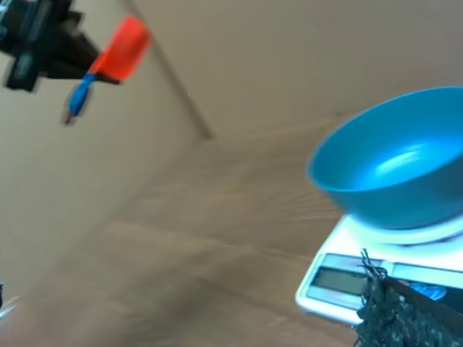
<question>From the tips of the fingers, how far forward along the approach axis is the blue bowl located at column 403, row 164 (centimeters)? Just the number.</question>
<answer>30</answer>
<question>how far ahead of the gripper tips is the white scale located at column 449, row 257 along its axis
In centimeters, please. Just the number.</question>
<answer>17</answer>
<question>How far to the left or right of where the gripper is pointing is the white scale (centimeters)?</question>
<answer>right by 22</answer>
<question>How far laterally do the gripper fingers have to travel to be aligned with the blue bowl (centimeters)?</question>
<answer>right by 24</answer>
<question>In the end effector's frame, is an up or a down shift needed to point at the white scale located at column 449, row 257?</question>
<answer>down</answer>
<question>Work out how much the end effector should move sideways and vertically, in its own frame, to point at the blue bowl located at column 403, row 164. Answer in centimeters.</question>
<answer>right by 24 and down by 11</answer>
